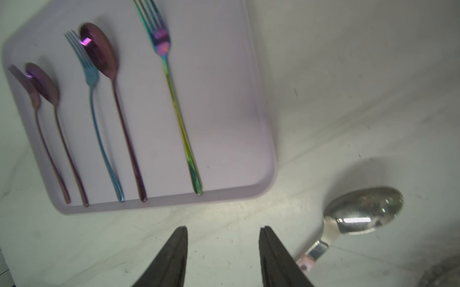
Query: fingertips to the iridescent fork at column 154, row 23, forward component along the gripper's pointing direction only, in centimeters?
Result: 15.5 centimeters
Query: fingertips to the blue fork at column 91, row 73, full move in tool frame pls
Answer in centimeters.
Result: Left 18.3 centimeters / up 7.0 centimeters / forward 17.1 centimeters
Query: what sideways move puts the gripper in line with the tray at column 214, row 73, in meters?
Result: Left 0.013 meters
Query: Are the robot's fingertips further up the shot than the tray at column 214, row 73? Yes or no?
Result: No
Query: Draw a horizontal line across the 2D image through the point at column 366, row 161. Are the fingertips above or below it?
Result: Below
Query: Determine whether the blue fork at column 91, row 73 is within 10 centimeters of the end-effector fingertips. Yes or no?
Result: No
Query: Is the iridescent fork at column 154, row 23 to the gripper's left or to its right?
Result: Left
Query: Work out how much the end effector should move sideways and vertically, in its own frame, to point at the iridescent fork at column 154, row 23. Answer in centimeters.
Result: Left 8.2 centimeters / up 12.0 centimeters
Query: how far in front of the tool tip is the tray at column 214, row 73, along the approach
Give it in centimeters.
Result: 12.1 centimeters
